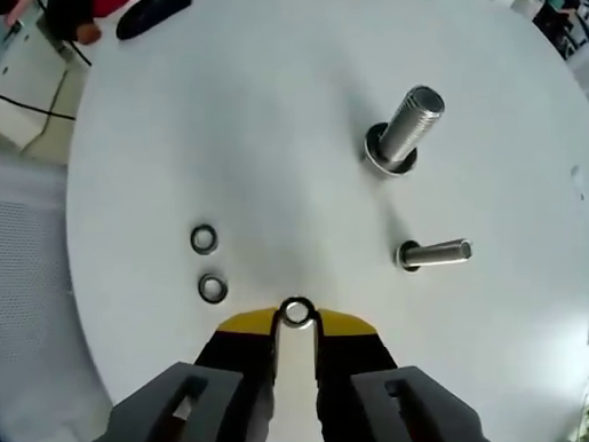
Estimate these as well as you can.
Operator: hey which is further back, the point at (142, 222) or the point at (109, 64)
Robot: the point at (109, 64)
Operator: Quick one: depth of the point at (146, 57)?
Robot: 0.175 m
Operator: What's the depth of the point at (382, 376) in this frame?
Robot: 0.059 m
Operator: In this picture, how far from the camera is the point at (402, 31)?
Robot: 0.183 m
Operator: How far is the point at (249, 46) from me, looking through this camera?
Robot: 0.173 m
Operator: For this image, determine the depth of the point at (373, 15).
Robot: 0.187 m
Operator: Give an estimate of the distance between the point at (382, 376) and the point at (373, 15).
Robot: 0.308 m
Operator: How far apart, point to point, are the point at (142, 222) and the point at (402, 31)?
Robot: 0.304 m
